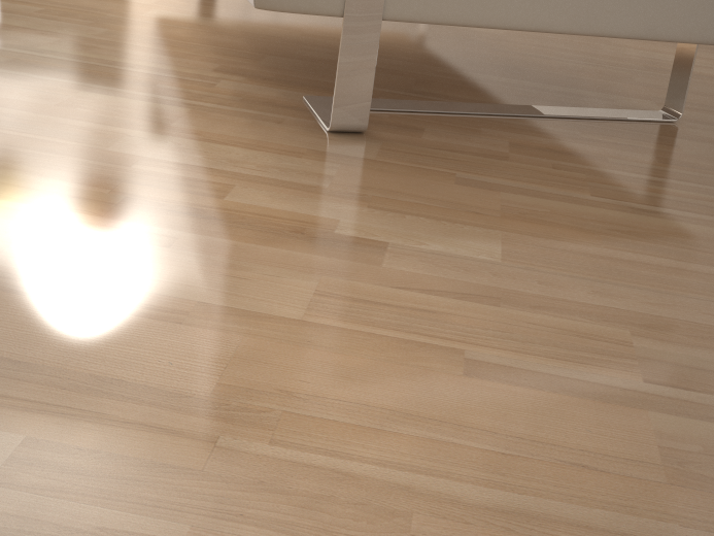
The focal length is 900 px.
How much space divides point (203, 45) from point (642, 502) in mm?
1399

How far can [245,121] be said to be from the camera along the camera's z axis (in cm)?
141

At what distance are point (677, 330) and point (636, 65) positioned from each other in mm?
1451

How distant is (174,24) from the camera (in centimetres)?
199

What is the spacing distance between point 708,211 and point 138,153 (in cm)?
81

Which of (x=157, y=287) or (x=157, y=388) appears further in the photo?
(x=157, y=287)

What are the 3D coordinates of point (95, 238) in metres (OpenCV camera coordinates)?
(-0.28, -0.03, 0.98)

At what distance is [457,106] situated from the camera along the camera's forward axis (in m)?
1.62

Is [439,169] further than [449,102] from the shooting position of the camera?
No

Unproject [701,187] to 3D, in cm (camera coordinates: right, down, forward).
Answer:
(54, -12, 139)

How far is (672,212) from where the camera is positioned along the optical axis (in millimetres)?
1266

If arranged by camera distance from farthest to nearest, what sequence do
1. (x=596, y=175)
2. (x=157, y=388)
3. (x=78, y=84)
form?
(x=78, y=84)
(x=596, y=175)
(x=157, y=388)

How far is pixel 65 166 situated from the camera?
115 centimetres

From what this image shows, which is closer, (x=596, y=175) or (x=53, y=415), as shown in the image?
(x=53, y=415)

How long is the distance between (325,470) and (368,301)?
0.86 feet

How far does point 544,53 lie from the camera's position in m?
2.22

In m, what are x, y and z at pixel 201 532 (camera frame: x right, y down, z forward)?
(-0.10, 0.16, 0.63)

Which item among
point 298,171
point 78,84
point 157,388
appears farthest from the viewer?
point 78,84

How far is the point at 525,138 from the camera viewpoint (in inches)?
59.5

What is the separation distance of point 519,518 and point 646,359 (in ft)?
0.94

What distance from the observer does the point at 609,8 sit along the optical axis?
1.43 meters

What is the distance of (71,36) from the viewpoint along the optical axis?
1.77m

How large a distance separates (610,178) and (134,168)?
70 cm
